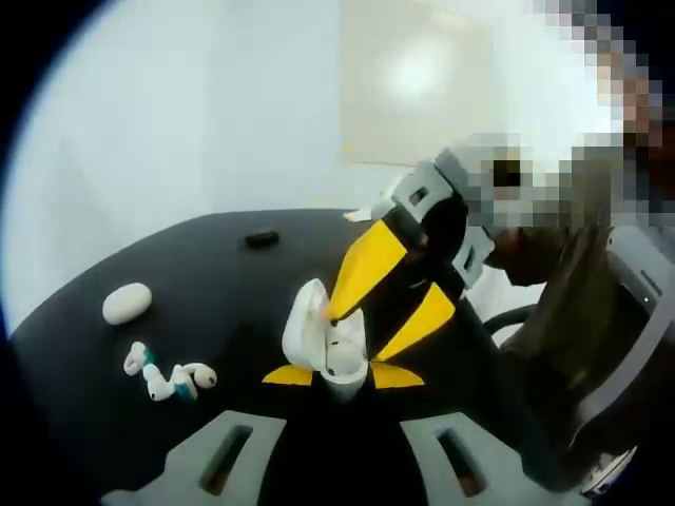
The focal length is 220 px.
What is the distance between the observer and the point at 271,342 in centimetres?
14.3

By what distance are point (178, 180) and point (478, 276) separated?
831 millimetres

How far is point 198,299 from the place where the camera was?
18.7 cm

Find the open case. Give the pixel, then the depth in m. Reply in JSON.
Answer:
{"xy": [316, 339], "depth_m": 0.087}

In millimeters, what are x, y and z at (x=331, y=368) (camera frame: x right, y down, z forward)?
(-5, 44, 83)

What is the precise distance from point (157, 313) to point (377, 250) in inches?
8.29

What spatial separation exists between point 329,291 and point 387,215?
0.394 ft

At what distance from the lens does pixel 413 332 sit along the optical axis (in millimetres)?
91

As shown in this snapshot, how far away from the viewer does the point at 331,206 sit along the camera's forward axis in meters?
0.74

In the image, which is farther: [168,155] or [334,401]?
[168,155]

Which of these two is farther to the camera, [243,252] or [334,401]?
[243,252]

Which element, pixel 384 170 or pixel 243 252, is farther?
pixel 384 170

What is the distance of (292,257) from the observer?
0.30m

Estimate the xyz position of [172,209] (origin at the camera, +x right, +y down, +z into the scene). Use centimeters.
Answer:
(-56.9, -16.9, 56.5)

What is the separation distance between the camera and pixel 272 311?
179 mm

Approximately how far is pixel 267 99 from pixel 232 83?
18.1 cm

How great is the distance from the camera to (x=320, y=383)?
0.266 feet

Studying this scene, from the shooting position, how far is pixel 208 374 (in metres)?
0.10
